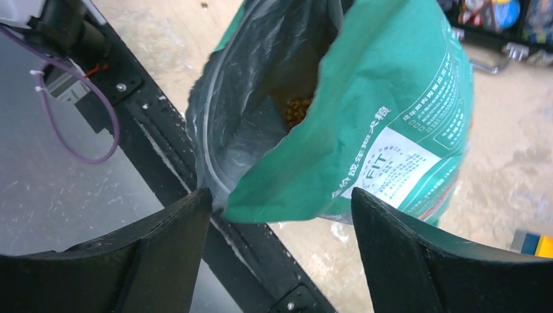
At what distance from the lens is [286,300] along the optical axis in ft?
1.43

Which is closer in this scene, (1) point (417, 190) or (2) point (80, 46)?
(1) point (417, 190)

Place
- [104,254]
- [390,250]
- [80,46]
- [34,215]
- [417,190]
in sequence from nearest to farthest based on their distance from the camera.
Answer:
1. [104,254]
2. [390,250]
3. [417,190]
4. [80,46]
5. [34,215]

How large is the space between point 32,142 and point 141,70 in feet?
0.72

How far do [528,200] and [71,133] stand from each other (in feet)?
2.44

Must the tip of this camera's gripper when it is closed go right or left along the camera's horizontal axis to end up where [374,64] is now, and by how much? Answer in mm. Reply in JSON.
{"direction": "right", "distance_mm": 49}

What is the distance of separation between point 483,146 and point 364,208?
42.7cm

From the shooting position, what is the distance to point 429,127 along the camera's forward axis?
0.565ft

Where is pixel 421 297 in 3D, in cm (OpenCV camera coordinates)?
(3.6, 3.5, 7.2)

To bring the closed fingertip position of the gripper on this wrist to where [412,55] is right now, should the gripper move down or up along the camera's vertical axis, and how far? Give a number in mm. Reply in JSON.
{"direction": "up", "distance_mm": 81}

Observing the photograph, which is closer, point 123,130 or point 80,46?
point 80,46

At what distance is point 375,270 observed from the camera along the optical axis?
0.343 ft

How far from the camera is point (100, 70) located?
1.543 ft

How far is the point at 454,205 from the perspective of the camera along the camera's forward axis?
0.44 metres

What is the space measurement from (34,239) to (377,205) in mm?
575

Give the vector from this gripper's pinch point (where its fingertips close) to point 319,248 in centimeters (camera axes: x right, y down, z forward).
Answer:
(6.1, 11.3, 29.7)

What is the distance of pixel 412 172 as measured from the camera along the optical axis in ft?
0.64

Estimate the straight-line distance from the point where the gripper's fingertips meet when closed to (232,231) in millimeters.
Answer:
322

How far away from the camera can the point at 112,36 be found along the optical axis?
480mm

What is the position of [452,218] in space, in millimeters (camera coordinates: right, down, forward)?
(265, 91, 437)

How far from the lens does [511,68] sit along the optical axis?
17.61 inches

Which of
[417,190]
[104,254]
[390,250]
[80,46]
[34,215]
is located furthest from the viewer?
[34,215]

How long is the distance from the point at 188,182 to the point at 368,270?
15.34 inches

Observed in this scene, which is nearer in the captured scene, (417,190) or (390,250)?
(390,250)

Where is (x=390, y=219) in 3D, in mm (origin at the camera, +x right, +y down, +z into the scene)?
(40, 22, 104)

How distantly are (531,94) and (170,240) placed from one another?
0.57 meters

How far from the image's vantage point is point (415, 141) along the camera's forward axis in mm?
179
